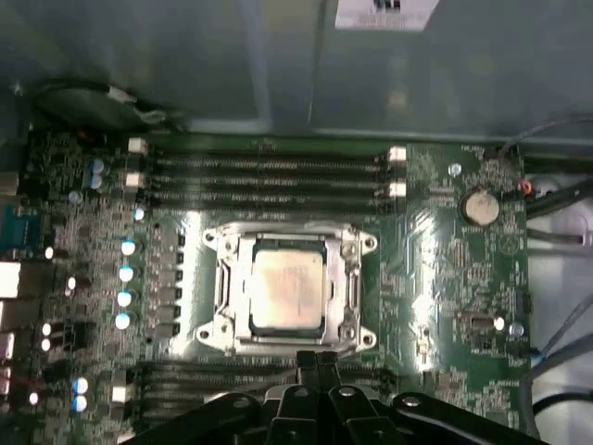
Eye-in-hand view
lens-to-cpu cover @ column 288, row 240 distance - 8.4 inches
point column 281, row 31 or point column 380, row 344 in front - point column 281, row 31
Distance (point column 380, row 344, the cpu cover @ column 288, row 240) - 3.1 inches
point column 379, row 145 range from camera - 8.7 inches
